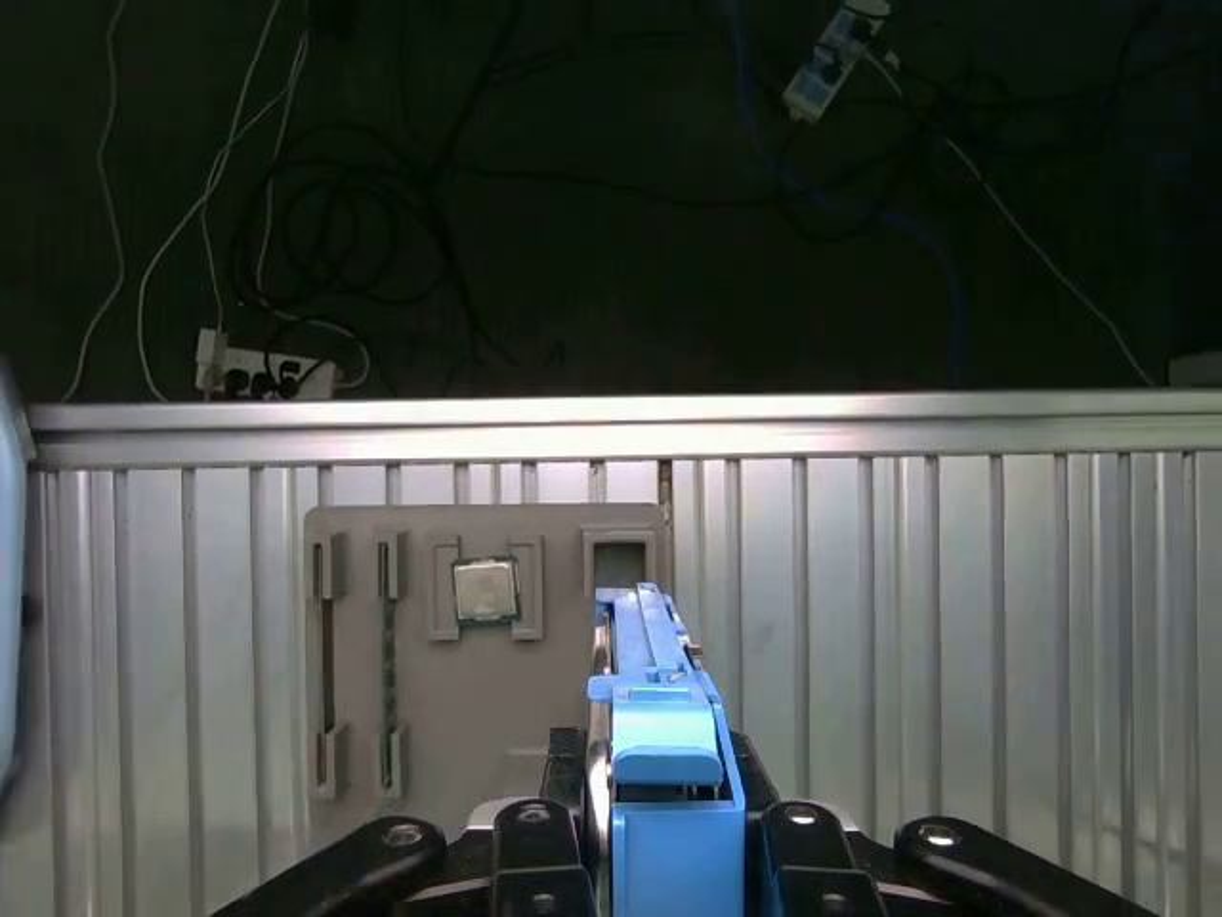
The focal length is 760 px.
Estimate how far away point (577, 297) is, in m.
1.27
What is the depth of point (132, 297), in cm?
126.5
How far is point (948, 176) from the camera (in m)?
1.29
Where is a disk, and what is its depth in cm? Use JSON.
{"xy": [652, 642], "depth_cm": 17.1}
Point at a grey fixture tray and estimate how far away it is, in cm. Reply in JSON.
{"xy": [476, 717], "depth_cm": 43.6}
